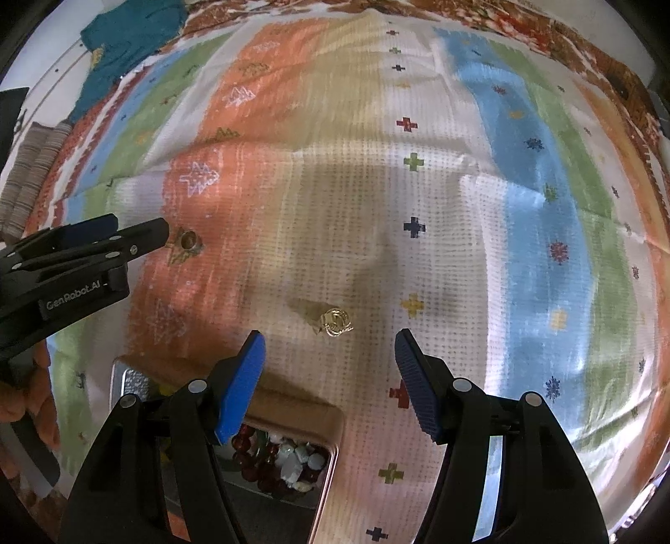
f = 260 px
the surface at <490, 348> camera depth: 143 millimeters.
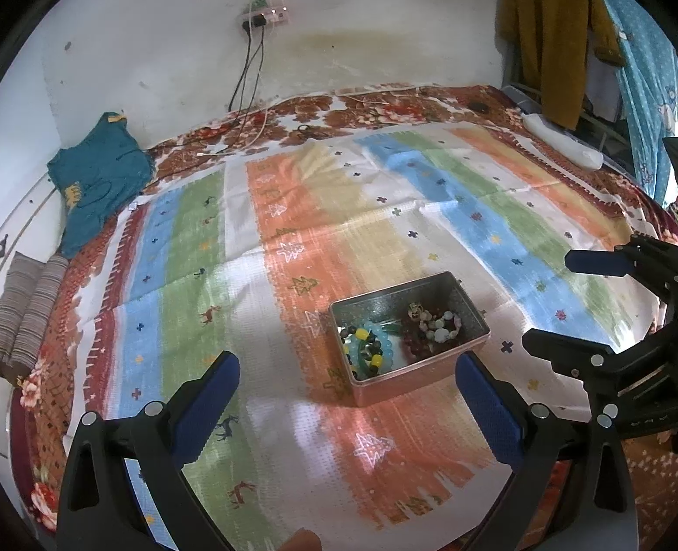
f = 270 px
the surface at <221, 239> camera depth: 438 millimeters.
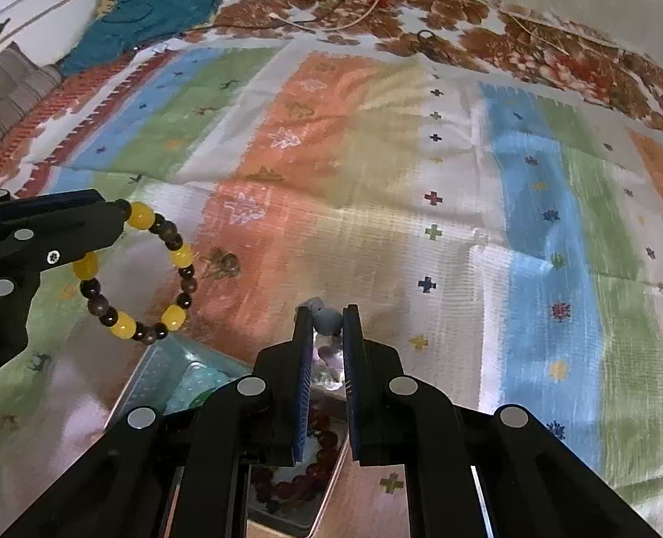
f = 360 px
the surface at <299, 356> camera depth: 93 millimeters.
